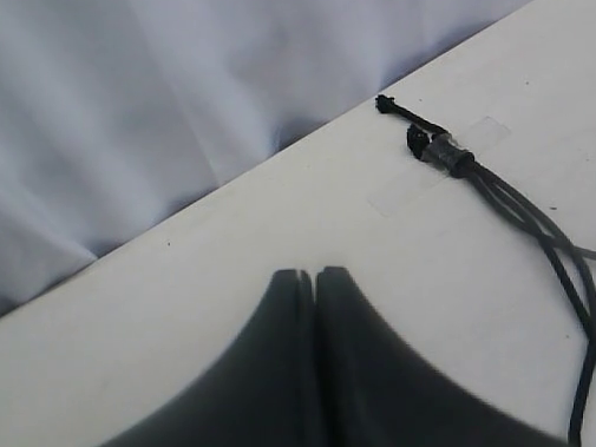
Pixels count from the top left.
* **direct distance point [207, 248]–the white curtain at [148, 57]:** 6.8 inches
* **point [207, 248] range from camera:** 20.6 inches
* **measured depth of the white curtain at [148, 57]:** 17.3 inches
* **point [445, 382] ↔ point [401, 74] distance:** 22.0 inches
* **point [272, 163] depth estimate:** 22.3 inches
